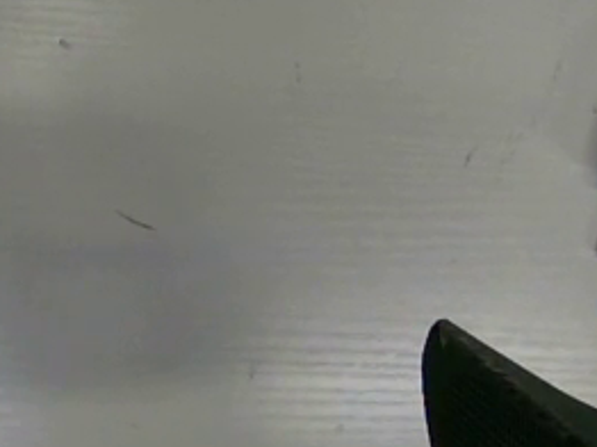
the surface at (541,179) ↔ the surface at (55,144) distance - 0.169 m.
the surface at (55,144) distance to camera - 0.261 m.
depth of the surface at (456,14) - 0.298 m.
